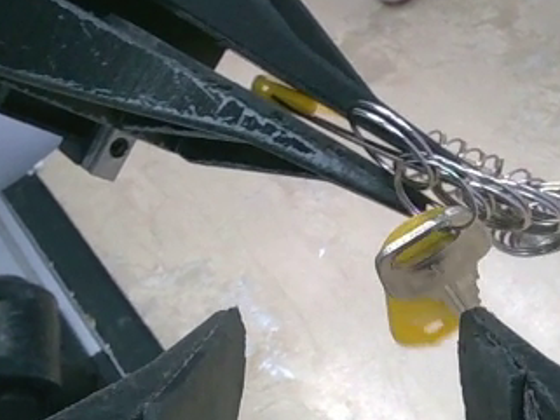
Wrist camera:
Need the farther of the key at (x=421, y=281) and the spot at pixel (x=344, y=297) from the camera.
spot at pixel (x=344, y=297)
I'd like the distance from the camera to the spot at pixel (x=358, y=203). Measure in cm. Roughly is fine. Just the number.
56
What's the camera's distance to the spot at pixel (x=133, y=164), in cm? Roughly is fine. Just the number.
66
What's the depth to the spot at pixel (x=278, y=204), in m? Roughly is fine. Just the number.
0.59
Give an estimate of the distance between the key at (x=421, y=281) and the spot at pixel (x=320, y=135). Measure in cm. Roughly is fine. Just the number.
4
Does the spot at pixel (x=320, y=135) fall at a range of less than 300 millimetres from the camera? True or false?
True
